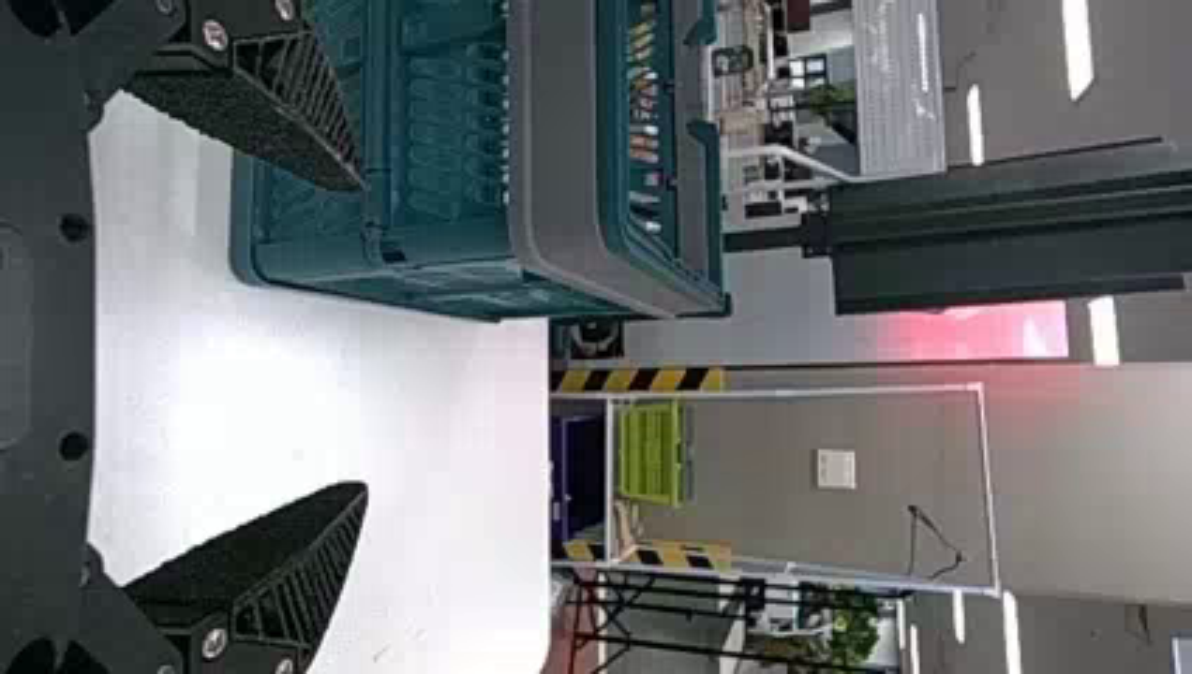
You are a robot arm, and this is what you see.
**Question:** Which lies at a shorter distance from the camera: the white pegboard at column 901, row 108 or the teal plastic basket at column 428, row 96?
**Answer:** the teal plastic basket

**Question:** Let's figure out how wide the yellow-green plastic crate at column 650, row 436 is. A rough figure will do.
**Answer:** approx. 21 cm

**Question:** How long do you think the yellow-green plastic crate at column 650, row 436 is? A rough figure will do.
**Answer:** approx. 32 cm

